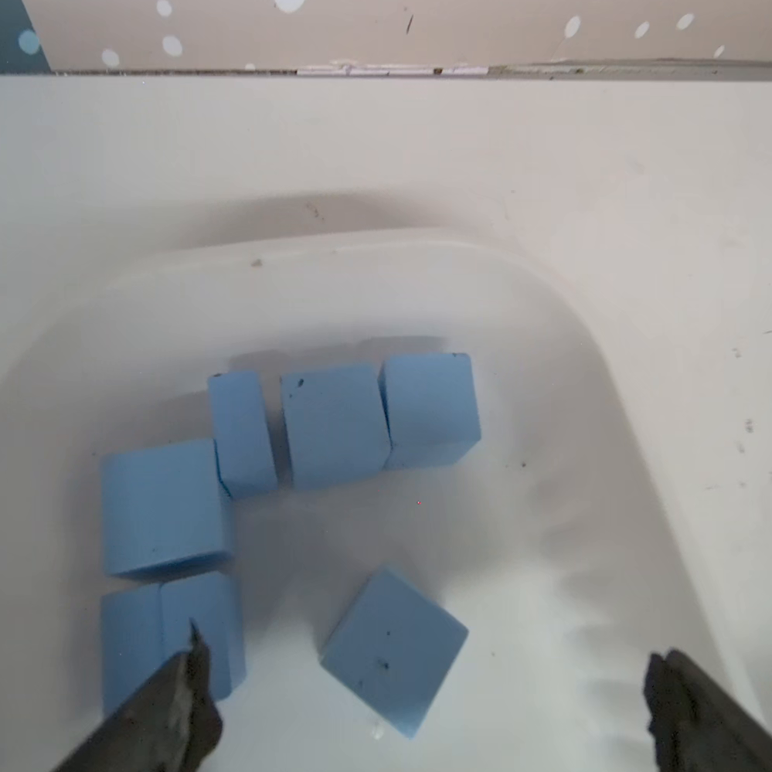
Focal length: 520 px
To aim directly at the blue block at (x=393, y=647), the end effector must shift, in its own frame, down.
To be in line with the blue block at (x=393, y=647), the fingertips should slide 0.8 cm left.
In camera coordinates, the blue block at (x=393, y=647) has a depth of 14.2 cm.
